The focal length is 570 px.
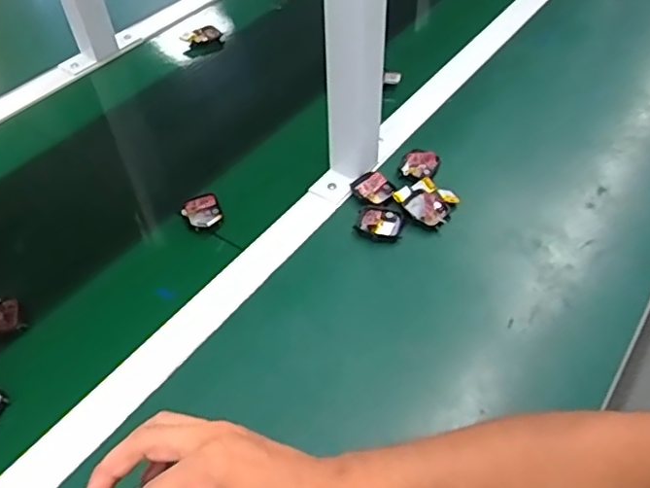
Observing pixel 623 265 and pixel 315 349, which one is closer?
pixel 315 349

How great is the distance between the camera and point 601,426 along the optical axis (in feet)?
1.22

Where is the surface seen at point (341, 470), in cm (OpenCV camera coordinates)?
(1.0, 13.7, 34.8)

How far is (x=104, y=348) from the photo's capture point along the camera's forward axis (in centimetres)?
50.4

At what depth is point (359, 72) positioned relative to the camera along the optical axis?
522 millimetres

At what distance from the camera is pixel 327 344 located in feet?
1.59

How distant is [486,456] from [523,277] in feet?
0.72

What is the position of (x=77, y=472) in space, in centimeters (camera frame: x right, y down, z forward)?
(-18.4, 17.0, 42.7)

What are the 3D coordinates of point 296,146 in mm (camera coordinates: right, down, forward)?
(-29, -102, 597)

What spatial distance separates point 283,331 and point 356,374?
0.242 feet

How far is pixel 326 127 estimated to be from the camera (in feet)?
1.92

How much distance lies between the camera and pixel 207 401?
0.47m

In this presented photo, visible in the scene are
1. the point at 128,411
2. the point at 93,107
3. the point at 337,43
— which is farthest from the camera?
the point at 93,107

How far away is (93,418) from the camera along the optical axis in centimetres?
44.8

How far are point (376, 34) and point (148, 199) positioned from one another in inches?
23.02

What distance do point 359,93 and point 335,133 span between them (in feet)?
0.19

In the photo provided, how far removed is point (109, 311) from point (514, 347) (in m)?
0.36

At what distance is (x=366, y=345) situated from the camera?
0.48 meters

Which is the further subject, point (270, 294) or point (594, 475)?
point (270, 294)

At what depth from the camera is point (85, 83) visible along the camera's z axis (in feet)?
2.73

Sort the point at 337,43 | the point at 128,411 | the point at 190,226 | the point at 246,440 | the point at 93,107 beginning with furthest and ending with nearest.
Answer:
the point at 93,107 > the point at 190,226 > the point at 337,43 > the point at 128,411 > the point at 246,440

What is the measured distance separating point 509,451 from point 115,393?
30.3 cm
